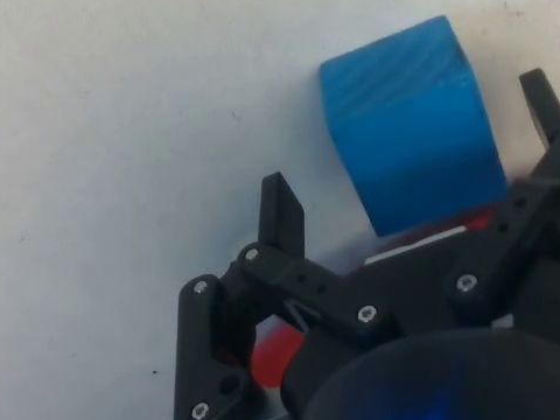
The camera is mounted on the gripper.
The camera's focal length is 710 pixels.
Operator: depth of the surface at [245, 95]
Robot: Roughly 27.5 cm
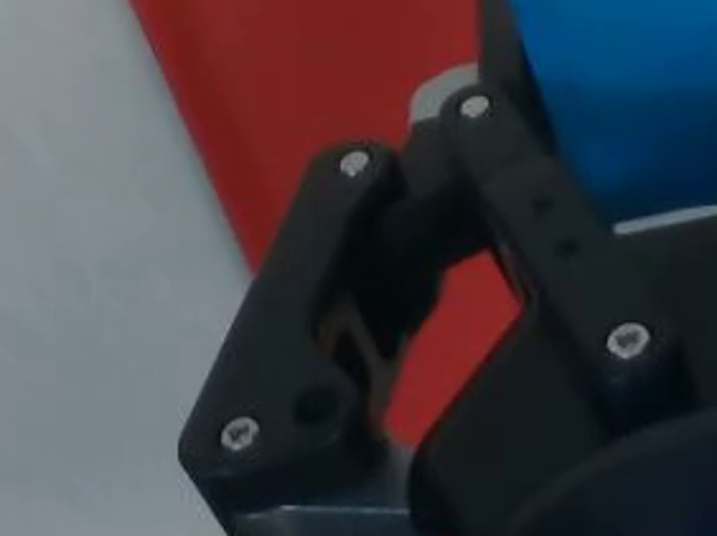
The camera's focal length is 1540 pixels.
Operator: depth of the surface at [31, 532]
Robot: Roughly 57.9 cm
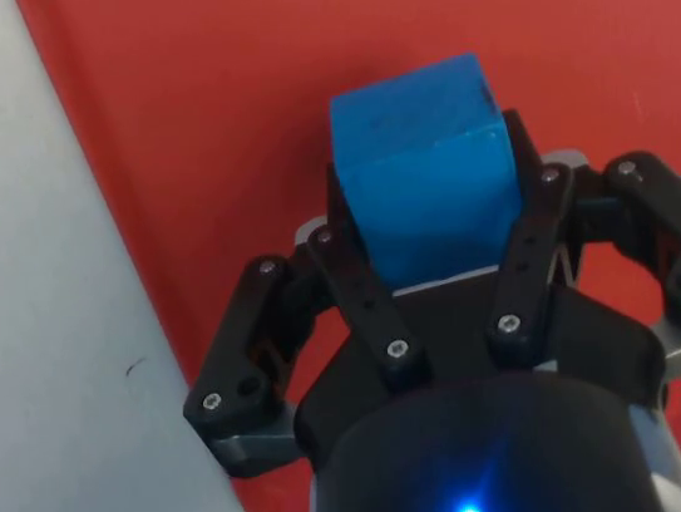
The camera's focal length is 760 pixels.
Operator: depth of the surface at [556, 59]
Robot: Roughly 30.6 cm
